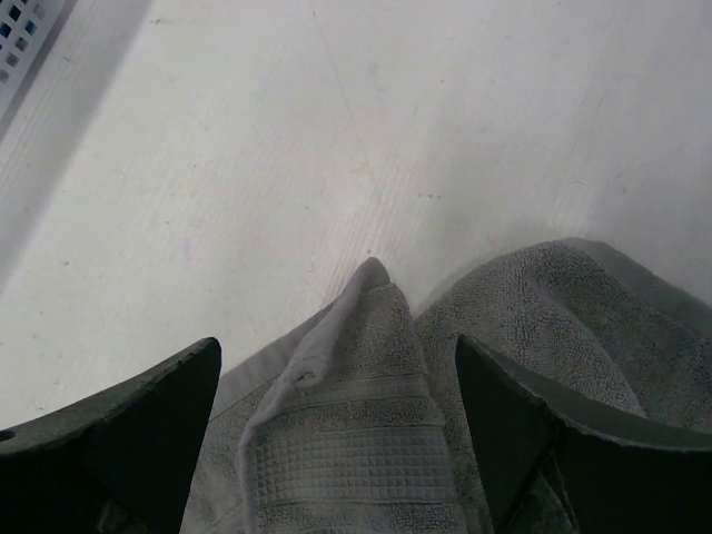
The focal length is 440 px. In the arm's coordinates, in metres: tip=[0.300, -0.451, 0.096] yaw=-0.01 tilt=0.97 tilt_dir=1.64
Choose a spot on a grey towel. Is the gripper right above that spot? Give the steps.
Grey towel: at (345, 433)
Going straight down, the gripper lands at: (359, 337)
Error right in the picture ≈ -0.006 m
Error up in the picture ≈ -0.044 m
Picture right, in the arm's axes = (cos(yaw), sin(yaw)) = (cos(-0.01), sin(-0.01)) = (1.000, -0.010)
Picture up, in the arm's axes = (-sin(yaw), cos(yaw)) = (0.010, 1.000)
Move = error right × picture right + error up × picture up = -0.006 × (1.000, -0.010) + (-0.044) × (0.010, 1.000) = (-0.006, -0.044) m
Target = tip + move = (0.300, -0.451) + (-0.006, -0.044) = (0.294, -0.495) m
Distance to move = √((-0.006)² + (-0.044)²) = 0.044 m
Lined up (within 0.02 m)? 0.044 ≥ 0.02, so no
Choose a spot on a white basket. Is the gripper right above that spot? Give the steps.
White basket: at (36, 21)
Going straight down, the gripper lands at: (359, 337)
Error right in the picture ≈ -0.184 m
Error up in the picture ≈ 0.177 m
Picture right, in the arm's axes = (cos(yaw), sin(yaw)) = (cos(-0.01), sin(-0.01)) = (1.000, -0.010)
Picture up, in the arm's axes = (-sin(yaw), cos(yaw)) = (0.010, 1.000)
Move = error right × picture right + error up × picture up = -0.184 × (1.000, -0.010) + 0.177 × (0.010, 1.000) = (-0.182, 0.179) m
Target = tip + move = (0.300, -0.451) + (-0.182, 0.179) = (0.118, -0.272) m
Distance to move = √((-0.182)² + 0.179²) = 0.255 m
Lined up (within 0.02 m)? 0.255 ≥ 0.02, so no
